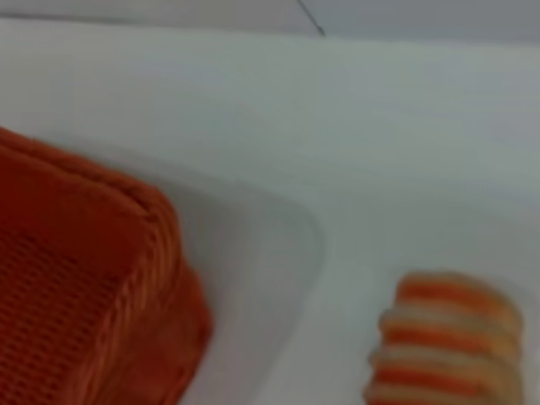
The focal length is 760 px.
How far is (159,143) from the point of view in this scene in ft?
1.645

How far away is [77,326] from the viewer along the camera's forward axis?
0.446 meters

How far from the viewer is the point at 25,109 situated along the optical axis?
59.9cm

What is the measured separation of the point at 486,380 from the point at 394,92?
18.7 cm

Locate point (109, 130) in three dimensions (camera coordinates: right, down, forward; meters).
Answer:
(-0.110, -0.049, 0.535)

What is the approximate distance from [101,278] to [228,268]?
86 millimetres

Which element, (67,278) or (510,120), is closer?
(510,120)

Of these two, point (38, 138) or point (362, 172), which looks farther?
point (38, 138)

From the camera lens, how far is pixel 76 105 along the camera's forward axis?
569 mm

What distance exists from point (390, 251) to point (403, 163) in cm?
5.1

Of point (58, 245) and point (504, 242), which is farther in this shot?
point (58, 245)

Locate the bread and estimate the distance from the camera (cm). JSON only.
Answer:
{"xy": [448, 399], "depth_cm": 28.3}

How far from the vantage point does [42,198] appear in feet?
1.417

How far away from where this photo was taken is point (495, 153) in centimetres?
36.9

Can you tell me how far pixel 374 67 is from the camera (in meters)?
0.440

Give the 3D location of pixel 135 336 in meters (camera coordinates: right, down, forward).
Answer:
(-0.055, 0.055, 0.320)

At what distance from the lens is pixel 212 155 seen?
47.1 centimetres

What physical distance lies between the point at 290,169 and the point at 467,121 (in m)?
0.103
